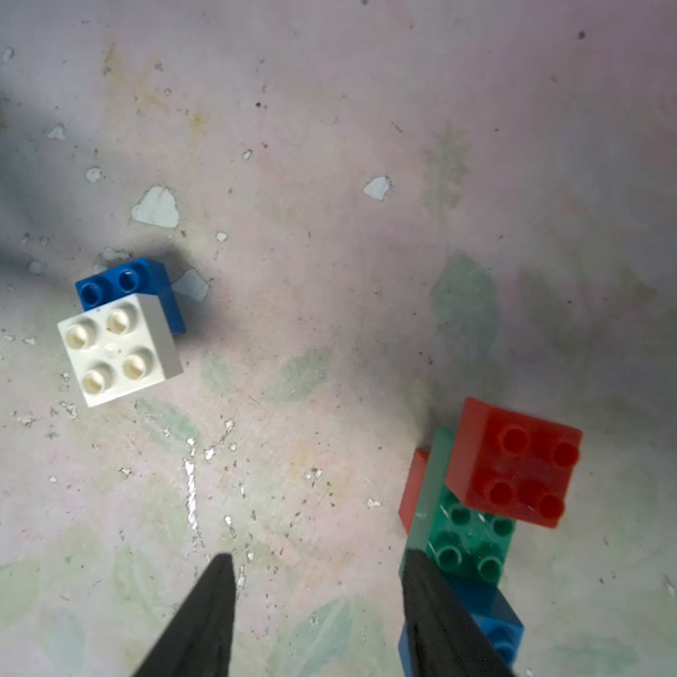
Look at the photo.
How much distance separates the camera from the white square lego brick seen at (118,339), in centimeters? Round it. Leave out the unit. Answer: 15
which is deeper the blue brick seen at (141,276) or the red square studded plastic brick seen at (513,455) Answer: blue brick
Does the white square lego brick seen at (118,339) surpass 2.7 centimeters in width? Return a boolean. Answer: True
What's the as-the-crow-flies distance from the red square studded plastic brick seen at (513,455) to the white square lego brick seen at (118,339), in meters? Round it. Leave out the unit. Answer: 0.14
